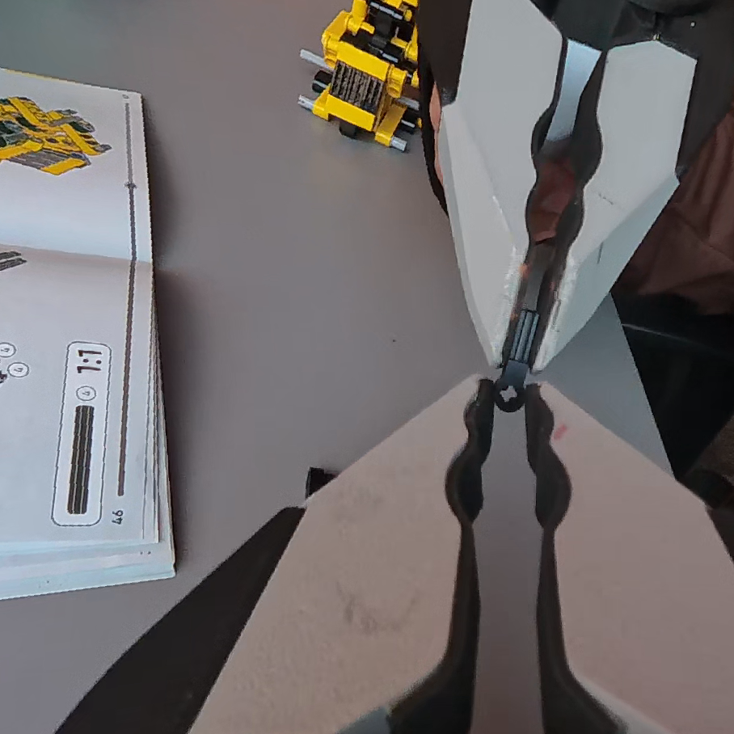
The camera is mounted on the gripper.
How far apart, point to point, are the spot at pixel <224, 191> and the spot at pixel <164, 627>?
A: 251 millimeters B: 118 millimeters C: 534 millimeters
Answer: A
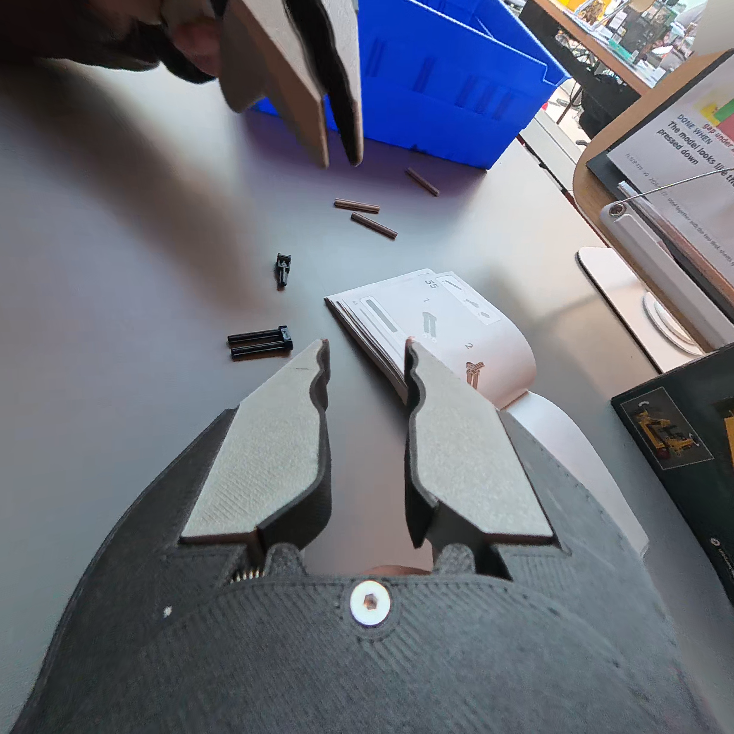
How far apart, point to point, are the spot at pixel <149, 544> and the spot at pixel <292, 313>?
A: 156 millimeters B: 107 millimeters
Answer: A
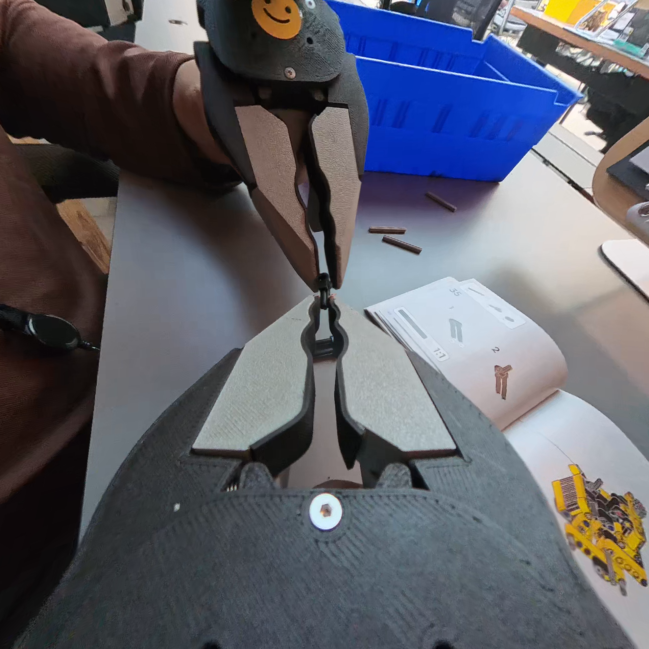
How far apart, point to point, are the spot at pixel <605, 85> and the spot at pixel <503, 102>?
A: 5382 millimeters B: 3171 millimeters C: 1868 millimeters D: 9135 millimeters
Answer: C
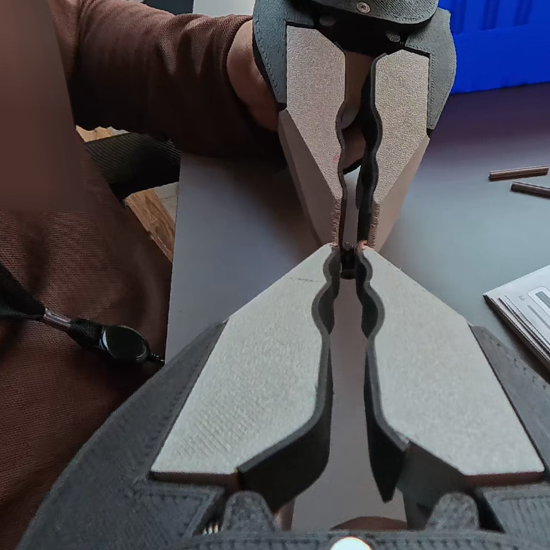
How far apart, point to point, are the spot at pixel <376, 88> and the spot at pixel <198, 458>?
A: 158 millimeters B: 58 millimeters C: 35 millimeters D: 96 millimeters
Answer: A
